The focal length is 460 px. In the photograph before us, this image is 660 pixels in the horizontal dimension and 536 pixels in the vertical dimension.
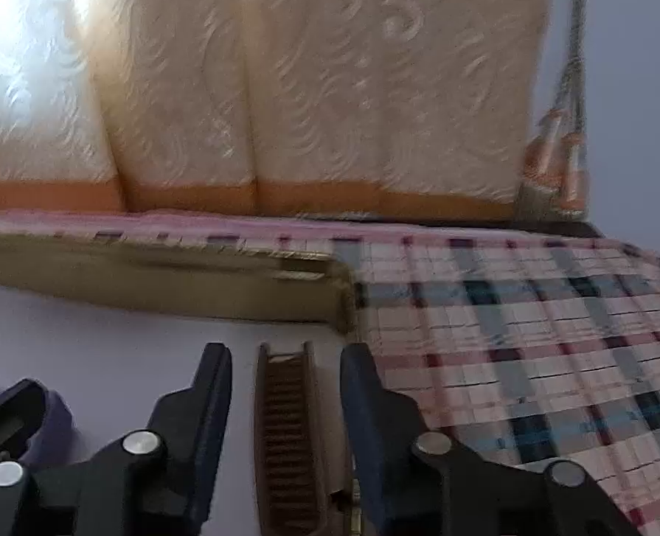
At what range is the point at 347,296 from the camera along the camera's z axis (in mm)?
194

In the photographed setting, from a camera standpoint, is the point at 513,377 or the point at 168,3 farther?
the point at 168,3

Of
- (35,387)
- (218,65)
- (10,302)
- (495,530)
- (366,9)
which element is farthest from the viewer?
(218,65)

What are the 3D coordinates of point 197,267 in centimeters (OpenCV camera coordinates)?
(-6.4, 0.0, 21.4)

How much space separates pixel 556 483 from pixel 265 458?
0.105m

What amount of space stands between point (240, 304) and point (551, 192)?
29.4cm

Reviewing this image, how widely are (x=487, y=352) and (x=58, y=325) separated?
23.3 cm

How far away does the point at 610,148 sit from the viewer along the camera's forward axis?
37.8 cm

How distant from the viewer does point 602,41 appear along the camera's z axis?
1.038 feet

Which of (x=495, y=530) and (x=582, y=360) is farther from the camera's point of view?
(x=582, y=360)

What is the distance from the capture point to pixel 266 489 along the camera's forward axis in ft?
0.449

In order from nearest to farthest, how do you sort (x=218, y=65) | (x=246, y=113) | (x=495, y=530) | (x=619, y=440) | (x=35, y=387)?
(x=495, y=530)
(x=35, y=387)
(x=619, y=440)
(x=218, y=65)
(x=246, y=113)

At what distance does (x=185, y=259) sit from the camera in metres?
0.213

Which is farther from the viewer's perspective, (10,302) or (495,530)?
(10,302)

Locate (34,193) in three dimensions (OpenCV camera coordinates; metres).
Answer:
(-0.243, -0.059, 0.313)

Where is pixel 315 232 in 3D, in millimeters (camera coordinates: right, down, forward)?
(-10, -25, 316)

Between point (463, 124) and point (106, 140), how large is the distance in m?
0.264

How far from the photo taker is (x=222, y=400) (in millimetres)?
95

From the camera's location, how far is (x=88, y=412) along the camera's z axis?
0.174m

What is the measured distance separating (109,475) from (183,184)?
282mm

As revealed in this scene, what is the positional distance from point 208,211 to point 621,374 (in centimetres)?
30.4

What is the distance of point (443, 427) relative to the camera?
7.58 inches

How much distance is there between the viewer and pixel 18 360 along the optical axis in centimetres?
19.1
